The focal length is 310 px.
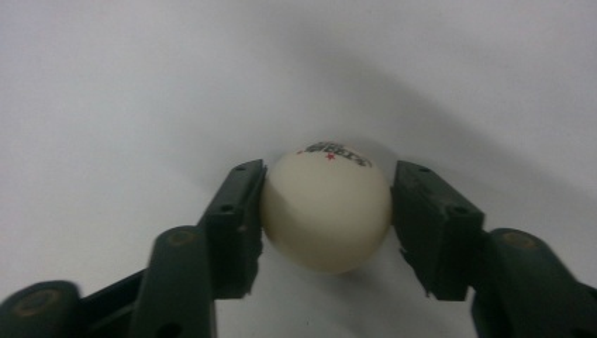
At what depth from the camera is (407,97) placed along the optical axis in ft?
0.367

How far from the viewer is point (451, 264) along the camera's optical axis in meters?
0.067

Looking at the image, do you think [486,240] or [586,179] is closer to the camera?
[486,240]

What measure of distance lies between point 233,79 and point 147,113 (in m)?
0.035

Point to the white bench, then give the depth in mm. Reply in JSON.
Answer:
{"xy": [142, 85], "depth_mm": 117}

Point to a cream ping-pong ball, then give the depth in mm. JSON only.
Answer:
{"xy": [324, 211], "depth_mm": 70}

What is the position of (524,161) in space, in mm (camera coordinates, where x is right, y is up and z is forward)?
(82, 3, 110)

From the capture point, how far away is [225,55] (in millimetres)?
115

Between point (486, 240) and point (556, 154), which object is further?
point (556, 154)

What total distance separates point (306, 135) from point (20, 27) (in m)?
0.120

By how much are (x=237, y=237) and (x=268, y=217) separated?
0.014 m

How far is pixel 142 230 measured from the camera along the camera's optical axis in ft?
0.381

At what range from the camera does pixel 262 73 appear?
11.5 cm

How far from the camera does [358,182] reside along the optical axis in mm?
73

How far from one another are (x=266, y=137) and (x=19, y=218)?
0.102m

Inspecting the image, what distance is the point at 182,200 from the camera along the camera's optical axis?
11.5cm

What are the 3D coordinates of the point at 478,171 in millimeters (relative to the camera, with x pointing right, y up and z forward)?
(66, -1, 110)

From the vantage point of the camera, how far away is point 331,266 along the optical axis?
0.081m
